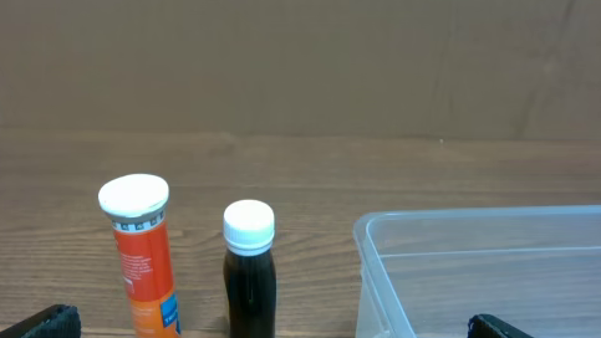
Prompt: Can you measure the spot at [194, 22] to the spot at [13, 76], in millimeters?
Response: approximately 284 mm

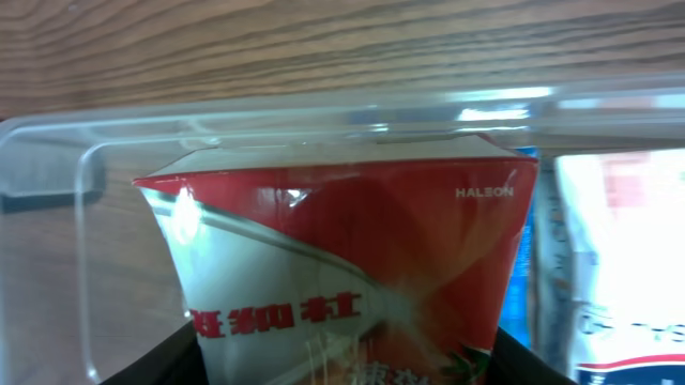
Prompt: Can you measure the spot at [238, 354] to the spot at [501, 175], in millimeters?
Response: approximately 60 mm

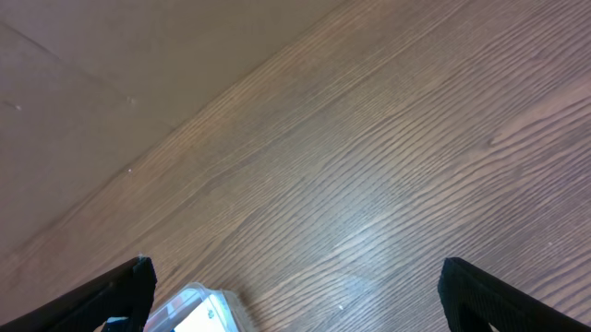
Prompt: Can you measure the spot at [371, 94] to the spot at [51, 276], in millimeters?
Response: approximately 707 mm

